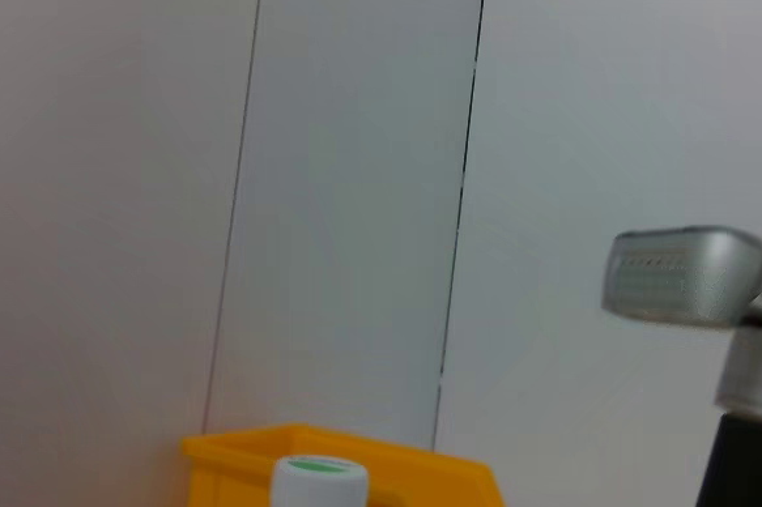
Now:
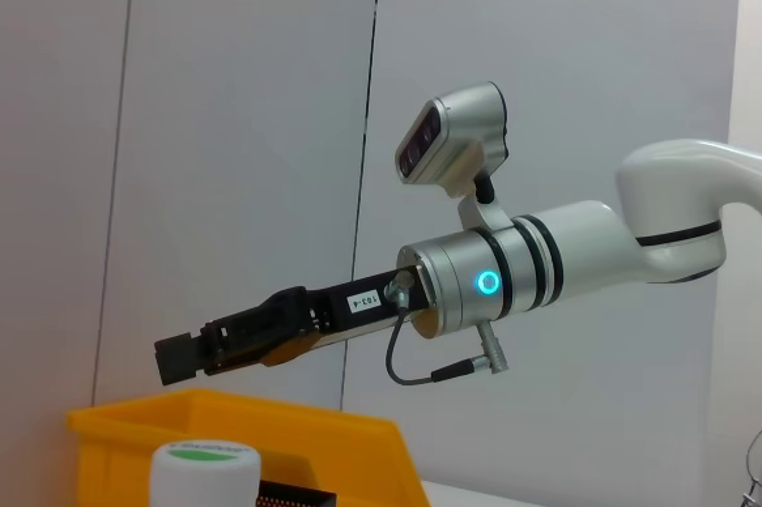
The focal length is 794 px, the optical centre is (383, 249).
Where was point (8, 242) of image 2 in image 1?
[138, 277]
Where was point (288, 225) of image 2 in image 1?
[386, 269]
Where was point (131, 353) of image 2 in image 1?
[239, 385]
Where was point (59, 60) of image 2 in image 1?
[189, 115]
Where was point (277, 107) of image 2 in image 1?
[380, 158]
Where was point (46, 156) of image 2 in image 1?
[174, 200]
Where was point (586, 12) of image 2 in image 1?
[686, 66]
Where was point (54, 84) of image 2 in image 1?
[183, 136]
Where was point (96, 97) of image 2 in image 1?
[218, 148]
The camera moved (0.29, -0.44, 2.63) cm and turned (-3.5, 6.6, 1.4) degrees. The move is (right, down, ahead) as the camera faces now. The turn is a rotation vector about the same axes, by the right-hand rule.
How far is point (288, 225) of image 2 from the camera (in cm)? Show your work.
Match in image 1: (386, 269)
Lens distortion: small
Corrected for the turn = (386, 269) rotated by (3.5, -6.6, -1.4) degrees = (294, 221)
Parallax in x = 294 - 288 = 6 px, too small to triangulate
Estimated depth ~ 81.2 cm
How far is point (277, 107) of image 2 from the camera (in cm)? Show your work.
Match in image 1: (380, 158)
Lens distortion: small
Corrected for the turn = (380, 158) rotated by (3.5, -6.6, -1.4) degrees = (285, 109)
Parallax in x = 285 - 277 = 8 px, too small to triangulate
Estimated depth ~ 78.1 cm
